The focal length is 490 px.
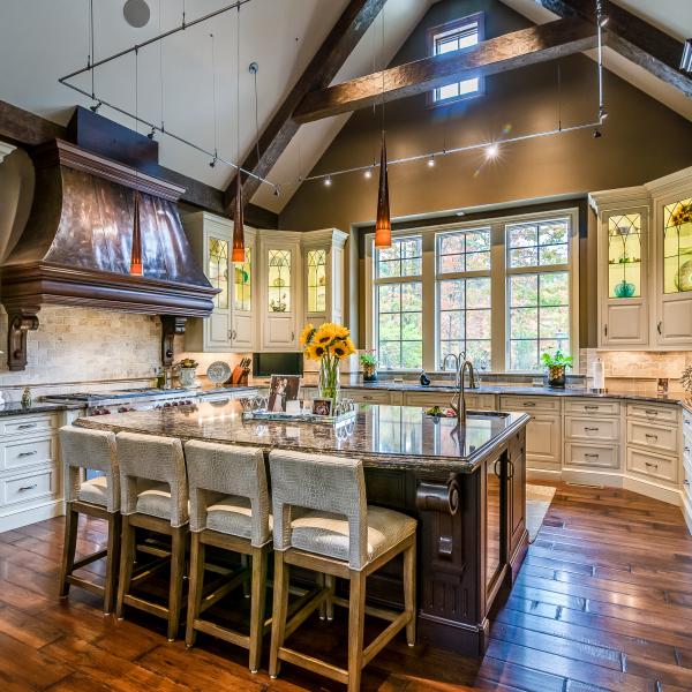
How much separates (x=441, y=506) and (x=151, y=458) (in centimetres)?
140

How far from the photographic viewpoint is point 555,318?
19.5 ft

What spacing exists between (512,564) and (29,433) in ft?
12.5

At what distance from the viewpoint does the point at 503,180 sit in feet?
19.5

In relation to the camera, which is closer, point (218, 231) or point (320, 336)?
point (320, 336)

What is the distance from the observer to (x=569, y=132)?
18.4 feet

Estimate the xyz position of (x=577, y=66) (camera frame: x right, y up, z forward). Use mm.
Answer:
(2629, 3180, 5562)

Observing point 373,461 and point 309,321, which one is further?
point 309,321

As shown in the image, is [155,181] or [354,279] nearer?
[155,181]

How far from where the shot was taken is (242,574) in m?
2.65

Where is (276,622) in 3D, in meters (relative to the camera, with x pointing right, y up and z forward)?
(-0.30, -1.19, 2.10)

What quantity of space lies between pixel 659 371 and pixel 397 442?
164 inches

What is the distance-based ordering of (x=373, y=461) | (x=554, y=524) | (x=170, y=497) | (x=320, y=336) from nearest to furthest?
1. (x=373, y=461)
2. (x=170, y=497)
3. (x=320, y=336)
4. (x=554, y=524)

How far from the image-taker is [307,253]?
6.96 meters

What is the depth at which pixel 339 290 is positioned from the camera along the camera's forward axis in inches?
273

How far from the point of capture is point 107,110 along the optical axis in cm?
488

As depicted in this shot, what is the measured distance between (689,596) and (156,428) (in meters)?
3.13

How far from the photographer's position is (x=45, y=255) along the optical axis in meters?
4.01

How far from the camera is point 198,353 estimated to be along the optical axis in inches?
253

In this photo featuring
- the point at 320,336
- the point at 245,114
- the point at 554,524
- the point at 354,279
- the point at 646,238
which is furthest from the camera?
the point at 354,279

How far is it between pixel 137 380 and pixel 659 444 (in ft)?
17.8

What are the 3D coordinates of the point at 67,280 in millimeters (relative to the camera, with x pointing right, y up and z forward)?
(-2360, 552, 4145)

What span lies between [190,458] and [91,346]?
3517 mm
